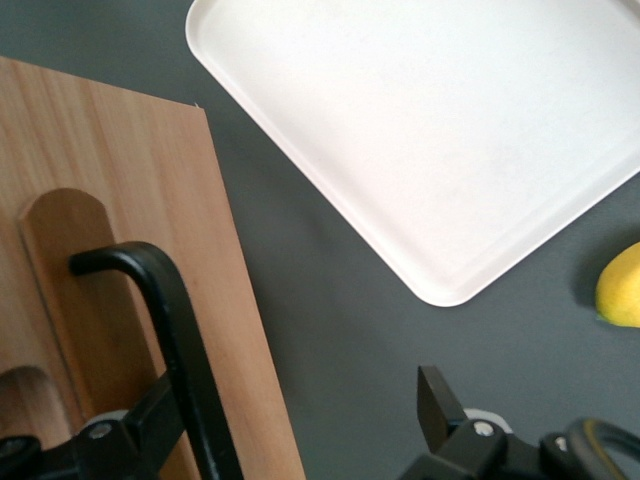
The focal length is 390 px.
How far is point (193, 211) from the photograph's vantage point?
0.22 meters

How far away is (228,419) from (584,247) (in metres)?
0.31

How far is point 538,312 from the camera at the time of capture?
0.34m

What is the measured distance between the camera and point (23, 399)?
0.400ft

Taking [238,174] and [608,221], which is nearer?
[608,221]

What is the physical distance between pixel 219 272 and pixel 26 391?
122mm

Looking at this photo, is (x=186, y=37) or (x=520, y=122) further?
(x=186, y=37)

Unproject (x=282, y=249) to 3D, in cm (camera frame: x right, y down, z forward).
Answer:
(-4.4, 0.9, 40.4)

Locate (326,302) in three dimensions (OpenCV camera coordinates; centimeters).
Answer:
(0.2, 6.5, 40.2)

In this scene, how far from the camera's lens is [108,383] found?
0.440ft

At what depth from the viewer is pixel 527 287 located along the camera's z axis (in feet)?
1.12

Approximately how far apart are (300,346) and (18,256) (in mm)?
329

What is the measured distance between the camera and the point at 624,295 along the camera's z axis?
28.9 cm

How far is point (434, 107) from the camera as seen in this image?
33.3 cm

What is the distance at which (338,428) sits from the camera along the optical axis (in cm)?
42.7

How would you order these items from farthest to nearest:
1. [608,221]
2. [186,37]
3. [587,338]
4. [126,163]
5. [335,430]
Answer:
[335,430], [186,37], [587,338], [608,221], [126,163]

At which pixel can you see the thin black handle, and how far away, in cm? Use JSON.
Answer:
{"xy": [171, 331], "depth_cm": 11.2}

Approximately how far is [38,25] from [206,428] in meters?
0.53
